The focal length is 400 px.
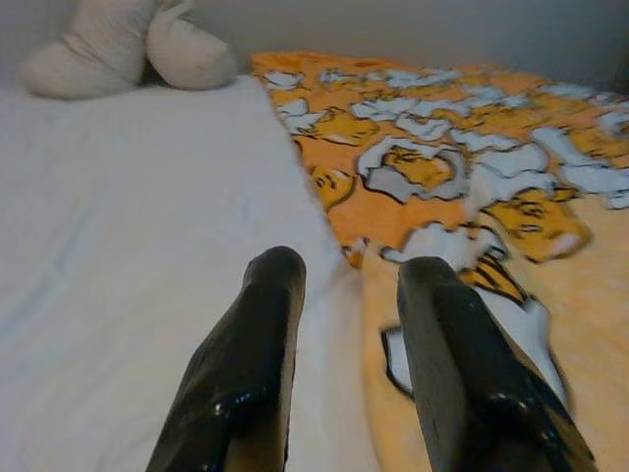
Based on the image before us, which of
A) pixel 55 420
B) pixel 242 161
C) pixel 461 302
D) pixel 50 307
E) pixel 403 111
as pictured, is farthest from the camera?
pixel 403 111

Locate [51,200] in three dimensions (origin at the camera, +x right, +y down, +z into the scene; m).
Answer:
(-0.333, -0.046, 0.493)

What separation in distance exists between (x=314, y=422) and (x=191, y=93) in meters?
0.842

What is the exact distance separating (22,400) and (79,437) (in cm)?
5.5

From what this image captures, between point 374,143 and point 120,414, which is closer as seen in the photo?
point 120,414

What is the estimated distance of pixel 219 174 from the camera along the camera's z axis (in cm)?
55.8

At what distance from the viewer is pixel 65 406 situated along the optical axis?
0.852 ft

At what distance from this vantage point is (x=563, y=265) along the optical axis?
0.355 m

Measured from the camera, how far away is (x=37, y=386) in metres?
0.271

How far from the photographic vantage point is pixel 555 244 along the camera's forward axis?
382 millimetres

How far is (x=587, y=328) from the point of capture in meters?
0.292

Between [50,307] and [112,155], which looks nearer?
[50,307]

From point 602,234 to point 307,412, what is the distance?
1.139 feet

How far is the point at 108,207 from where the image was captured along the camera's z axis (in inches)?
18.80

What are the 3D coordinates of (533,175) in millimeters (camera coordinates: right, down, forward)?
(279, -81, 518)

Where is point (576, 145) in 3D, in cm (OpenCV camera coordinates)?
(40.5, -14.5, 62.5)

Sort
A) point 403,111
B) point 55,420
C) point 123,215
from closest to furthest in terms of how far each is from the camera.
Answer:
point 55,420, point 123,215, point 403,111

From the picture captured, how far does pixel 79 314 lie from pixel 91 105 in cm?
67.0

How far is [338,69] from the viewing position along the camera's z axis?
107.1 centimetres

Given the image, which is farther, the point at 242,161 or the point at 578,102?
the point at 578,102

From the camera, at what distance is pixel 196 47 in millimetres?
906

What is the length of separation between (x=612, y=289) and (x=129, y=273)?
0.424m

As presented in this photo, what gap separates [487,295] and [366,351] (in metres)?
0.103
